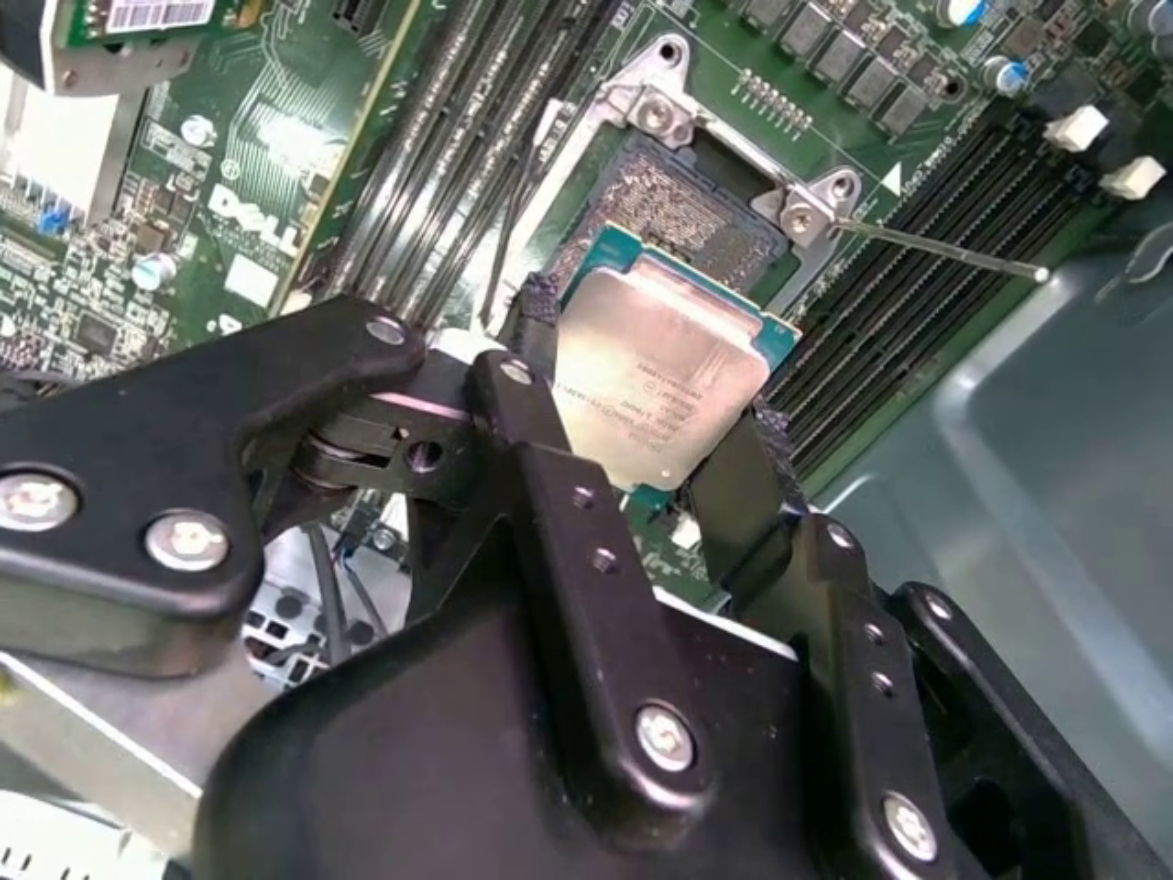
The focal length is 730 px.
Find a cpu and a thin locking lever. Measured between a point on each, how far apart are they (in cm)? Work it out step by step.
Cpu: at (666, 362), depth ≈ 14.2 cm
Thin locking lever: at (953, 248), depth ≈ 19.0 cm
Gap in the image plane ≈ 8.8 cm
Depth gap = 19.0 − 14.2 = 4.8 cm
Total distance = √(gap in the image plane² + depth gap²) = √(8.8² + 4.8²) = 10.0 cm
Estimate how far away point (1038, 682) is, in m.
0.14
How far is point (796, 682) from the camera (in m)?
0.09
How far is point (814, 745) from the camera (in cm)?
7.7
